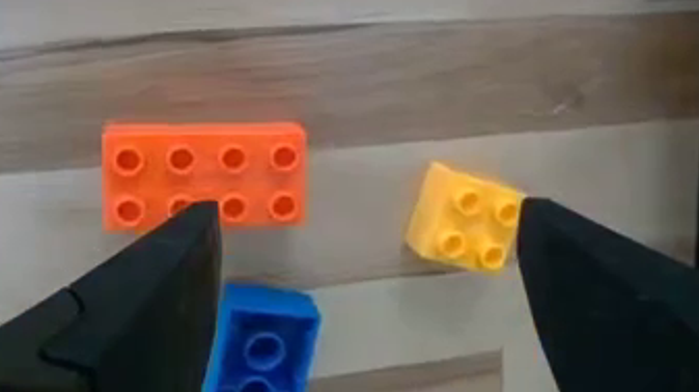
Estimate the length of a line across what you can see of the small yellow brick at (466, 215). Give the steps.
Physical size ≈ 3.3 cm
Edge pixels: (453, 266), (477, 176)
Size in the image = √((477 − 453)² + (266 − 176)²) = 93 px
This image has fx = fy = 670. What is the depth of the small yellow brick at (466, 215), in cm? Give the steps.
Distance from the camera = focal length × physical size ÷ size in the image = 670 × 3.3 ÷ 93 = 23.8 cm
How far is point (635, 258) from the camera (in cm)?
8.2
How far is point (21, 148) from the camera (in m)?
0.221
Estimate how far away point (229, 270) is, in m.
0.242
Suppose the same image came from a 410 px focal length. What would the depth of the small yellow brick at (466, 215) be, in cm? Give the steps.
Distance from the camera = focal length × physical size ÷ size in the image = 410 × 3.3 ÷ 93 = 14.5 cm
